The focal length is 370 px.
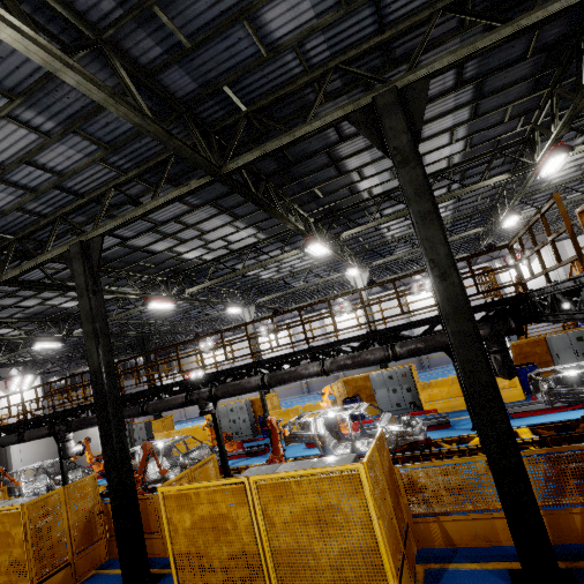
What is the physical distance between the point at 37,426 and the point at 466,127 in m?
20.1

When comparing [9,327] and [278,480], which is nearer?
[278,480]

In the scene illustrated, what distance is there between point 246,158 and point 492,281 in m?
10.3

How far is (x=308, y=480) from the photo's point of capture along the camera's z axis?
5.78 metres

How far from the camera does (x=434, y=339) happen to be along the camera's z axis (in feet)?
32.5

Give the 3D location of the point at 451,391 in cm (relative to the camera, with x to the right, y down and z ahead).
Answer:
(718, 455, 1699)

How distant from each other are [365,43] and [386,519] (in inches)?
319

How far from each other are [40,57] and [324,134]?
21.5ft

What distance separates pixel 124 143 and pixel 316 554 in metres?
8.38

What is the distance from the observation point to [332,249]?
650 inches

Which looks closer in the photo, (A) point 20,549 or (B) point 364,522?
(B) point 364,522

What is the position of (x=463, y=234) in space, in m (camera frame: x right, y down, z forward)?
(9.00, -2.98, 20.13)

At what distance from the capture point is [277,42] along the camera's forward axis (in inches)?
251

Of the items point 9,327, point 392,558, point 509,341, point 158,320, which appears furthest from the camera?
point 509,341

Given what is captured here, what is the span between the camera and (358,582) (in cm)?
540

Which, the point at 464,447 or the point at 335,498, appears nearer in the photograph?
the point at 335,498

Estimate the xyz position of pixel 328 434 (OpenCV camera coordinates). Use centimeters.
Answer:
(134, 542, 1392)

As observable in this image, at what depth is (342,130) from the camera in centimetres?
949

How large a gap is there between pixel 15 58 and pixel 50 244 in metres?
5.33

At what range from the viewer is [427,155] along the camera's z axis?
12160 mm

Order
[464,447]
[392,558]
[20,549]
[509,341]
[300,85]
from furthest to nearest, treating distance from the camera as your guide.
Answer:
[509,341] → [464,447] → [20,549] → [300,85] → [392,558]

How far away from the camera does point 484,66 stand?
8.55 meters

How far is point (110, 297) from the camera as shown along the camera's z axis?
18394 millimetres
